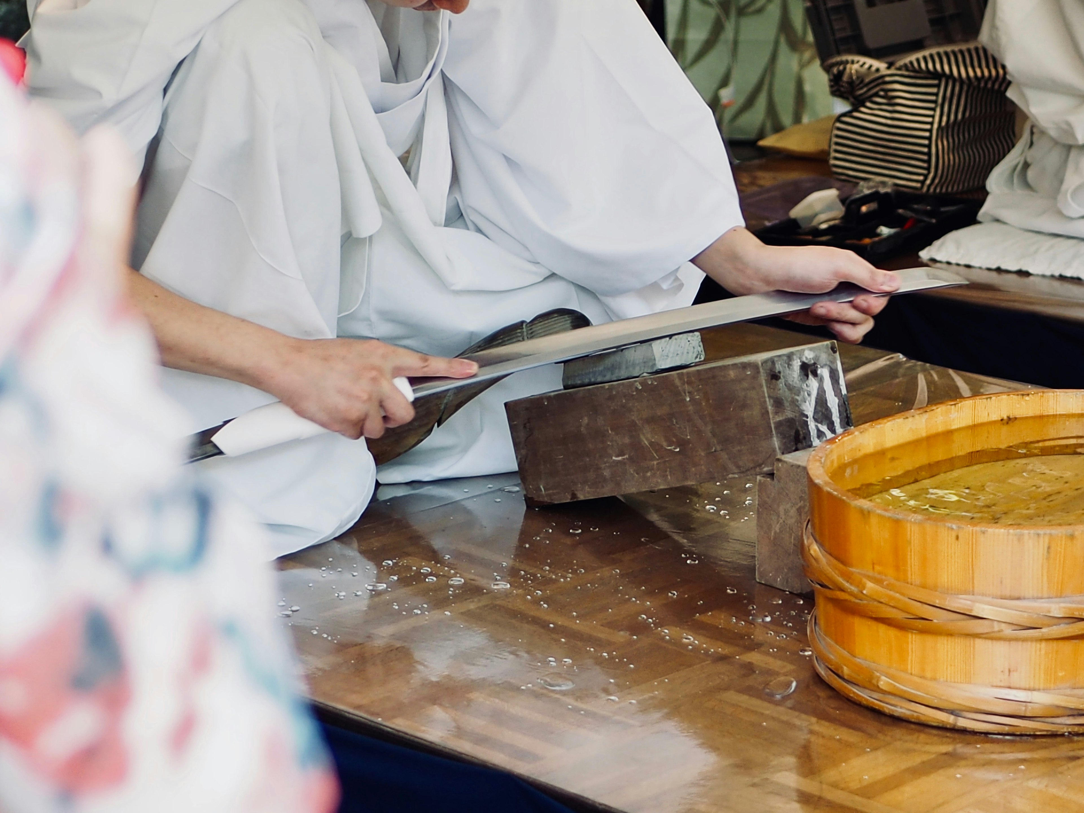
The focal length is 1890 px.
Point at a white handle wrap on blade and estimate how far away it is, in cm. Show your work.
Location: (274, 426)
Edge pixels: (211, 441), (413, 391)
Span in the image = sqrt((413 - 211)**2 + (441 - 391)**2) = 208 px
True span ~ 17.0 cm
Distance = focal length * true span / span in the image = 1890 * 17.0 / 208 = 154.5 cm
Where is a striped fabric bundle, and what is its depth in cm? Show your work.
Location: (921, 118)
Edge pixels: (835, 125), (1013, 114)
Span in the image = sqrt((1013 - 835)**2 + (125 - 114)**2) = 178 px
True span ~ 27.5 cm
Distance = focal length * true span / span in the image = 1890 * 27.5 / 178 = 292.0 cm
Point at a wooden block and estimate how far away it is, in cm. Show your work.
Location: (677, 426)
Edge pixels: (518, 459), (843, 390)
Span in the image = sqrt((843 - 518)**2 + (459 - 390)**2) = 332 px
True span ~ 28.8 cm
Distance = focal length * true span / span in the image = 1890 * 28.8 / 332 = 164.0 cm
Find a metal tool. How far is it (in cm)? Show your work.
Location: (558, 349)
Edge pixels: (195, 441), (959, 279)
Span in the image = sqrt((959 - 195)**2 + (441 - 279)**2) = 781 px
True span ~ 67.4 cm
Distance = focal length * true span / span in the image = 1890 * 67.4 / 781 = 163.1 cm
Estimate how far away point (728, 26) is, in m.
3.784
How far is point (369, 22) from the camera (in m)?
1.716
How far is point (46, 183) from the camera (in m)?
0.791
